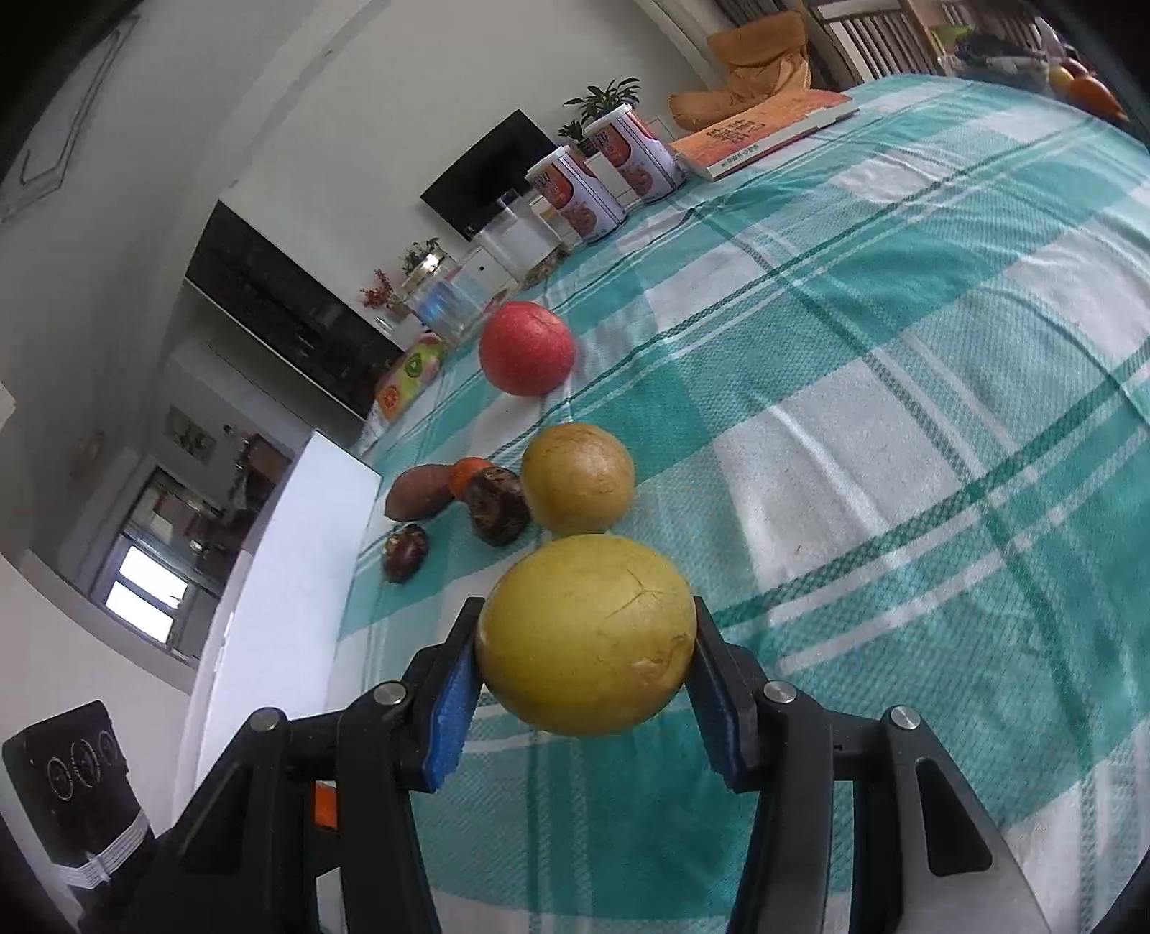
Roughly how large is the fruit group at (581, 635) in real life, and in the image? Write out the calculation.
Physical size ≈ 4.8 cm
Edges: (476, 635), (694, 635)
Apparent size = 694 - 476 = 218 px
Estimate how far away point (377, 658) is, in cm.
27.3
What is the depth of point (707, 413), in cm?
19.5
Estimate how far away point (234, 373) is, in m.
3.31
